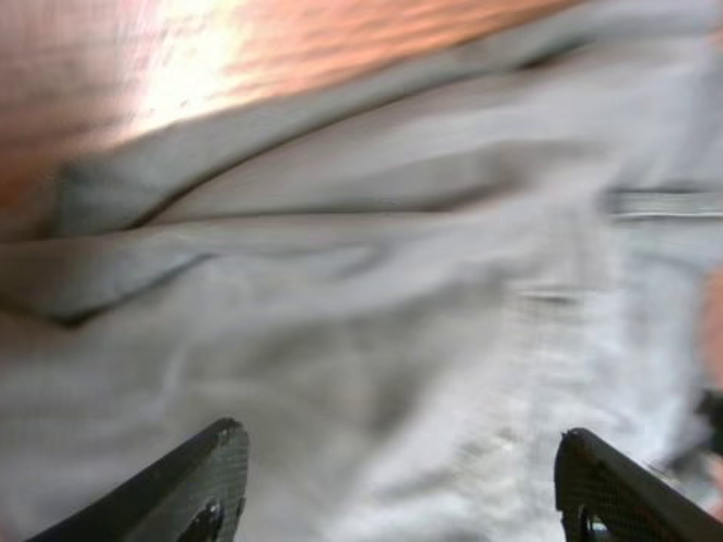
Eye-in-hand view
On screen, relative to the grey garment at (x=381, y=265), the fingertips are lower.
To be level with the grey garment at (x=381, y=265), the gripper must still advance 7 cm.
